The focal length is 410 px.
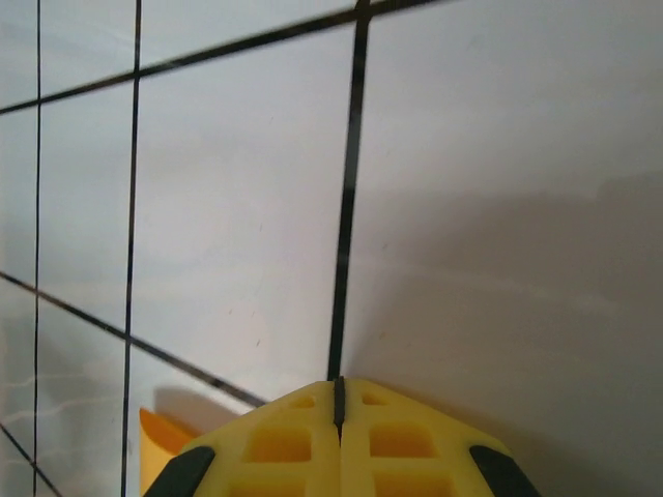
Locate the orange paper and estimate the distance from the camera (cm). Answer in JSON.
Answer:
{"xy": [159, 436], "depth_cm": 13.5}

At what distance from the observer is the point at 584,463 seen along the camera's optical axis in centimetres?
6.7

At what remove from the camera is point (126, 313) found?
0.522 feet

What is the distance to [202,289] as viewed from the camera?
12.9 cm

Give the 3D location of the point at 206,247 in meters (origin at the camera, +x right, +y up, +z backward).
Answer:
(-0.039, 0.002, -0.127)

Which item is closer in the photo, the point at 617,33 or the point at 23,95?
the point at 617,33

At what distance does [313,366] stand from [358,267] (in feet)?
0.09

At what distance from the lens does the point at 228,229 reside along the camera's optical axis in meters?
0.12

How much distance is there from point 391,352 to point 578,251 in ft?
0.14

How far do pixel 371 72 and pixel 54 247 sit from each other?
0.618 feet

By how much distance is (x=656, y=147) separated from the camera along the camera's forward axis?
0.06 metres

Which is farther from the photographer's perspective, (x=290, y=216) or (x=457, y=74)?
(x=290, y=216)

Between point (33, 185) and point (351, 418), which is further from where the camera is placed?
point (33, 185)

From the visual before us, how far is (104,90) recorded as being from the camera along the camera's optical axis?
0.17 meters

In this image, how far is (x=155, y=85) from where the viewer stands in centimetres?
14.2

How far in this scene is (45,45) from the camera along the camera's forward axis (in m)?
0.20

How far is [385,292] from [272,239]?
1.43 inches

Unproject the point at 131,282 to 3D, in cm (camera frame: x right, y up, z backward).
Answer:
(-7.7, -1.1, -15.7)
